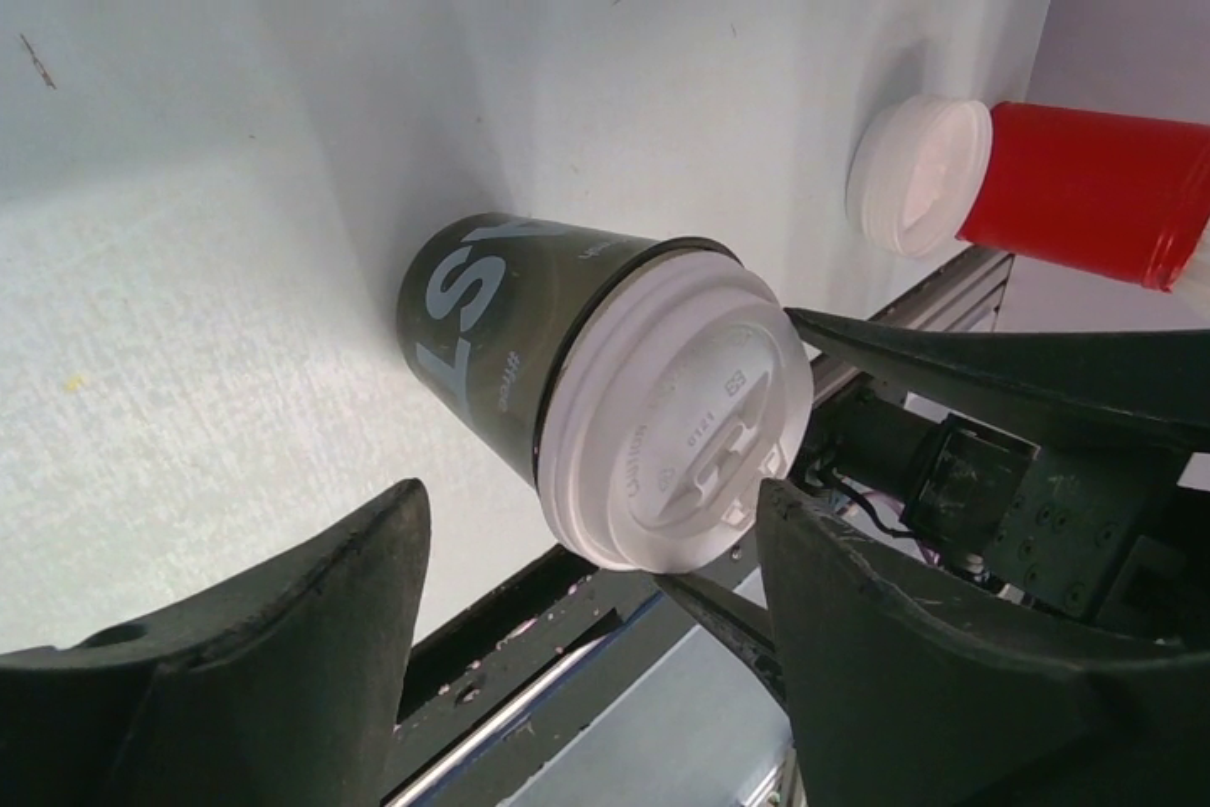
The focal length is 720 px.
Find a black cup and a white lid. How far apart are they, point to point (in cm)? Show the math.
Black cup: at (513, 276), depth: about 19.5 cm
White lid: at (681, 399), depth: about 17.4 cm
Gap in the image plane: about 5.4 cm
Depth gap = 19.5 - 17.4 = 2.1 cm
Distance = sqrt(gap in the image plane^2 + depth gap^2) = sqrt(5.4^2 + 2.1^2) = 5.8 cm
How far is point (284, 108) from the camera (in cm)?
19.1
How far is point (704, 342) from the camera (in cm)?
17.1
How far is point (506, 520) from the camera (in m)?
0.322
